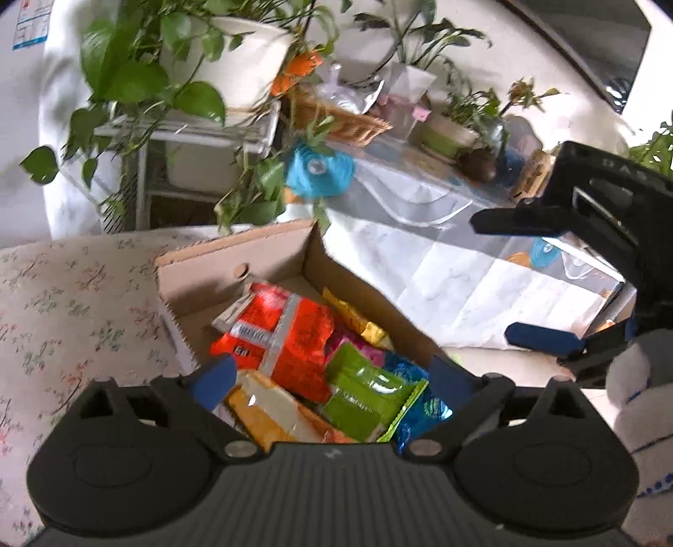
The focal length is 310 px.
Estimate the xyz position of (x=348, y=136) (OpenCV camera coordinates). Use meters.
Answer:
(0.028, -0.252, 0.502)

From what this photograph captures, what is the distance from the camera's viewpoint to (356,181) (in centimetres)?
48.0

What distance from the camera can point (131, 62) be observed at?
0.635 feet

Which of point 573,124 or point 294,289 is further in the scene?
point 573,124

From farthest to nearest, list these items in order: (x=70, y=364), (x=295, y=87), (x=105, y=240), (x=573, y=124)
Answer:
(x=573, y=124), (x=295, y=87), (x=105, y=240), (x=70, y=364)

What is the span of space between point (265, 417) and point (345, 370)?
0.081 m

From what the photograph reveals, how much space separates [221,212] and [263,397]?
27.2 cm

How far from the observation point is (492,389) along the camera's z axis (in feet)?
0.264

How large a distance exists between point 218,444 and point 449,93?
86.1cm

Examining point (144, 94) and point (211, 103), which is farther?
point (211, 103)

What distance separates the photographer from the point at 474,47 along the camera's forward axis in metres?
0.580

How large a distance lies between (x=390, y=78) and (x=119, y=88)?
59.0cm

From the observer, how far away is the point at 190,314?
29.3 centimetres

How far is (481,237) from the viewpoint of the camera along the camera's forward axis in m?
0.585

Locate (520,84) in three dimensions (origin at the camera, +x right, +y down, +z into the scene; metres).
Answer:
(0.487, -0.514, 0.583)

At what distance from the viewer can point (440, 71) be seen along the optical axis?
603 mm

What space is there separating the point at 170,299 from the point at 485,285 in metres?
0.658

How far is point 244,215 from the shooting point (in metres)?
0.412

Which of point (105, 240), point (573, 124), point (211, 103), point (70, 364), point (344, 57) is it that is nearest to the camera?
point (70, 364)

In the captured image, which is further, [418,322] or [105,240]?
[418,322]

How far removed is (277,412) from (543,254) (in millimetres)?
729

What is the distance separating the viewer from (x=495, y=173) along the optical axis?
673 mm

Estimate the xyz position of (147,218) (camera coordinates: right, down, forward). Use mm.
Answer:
(-421, -146, 615)
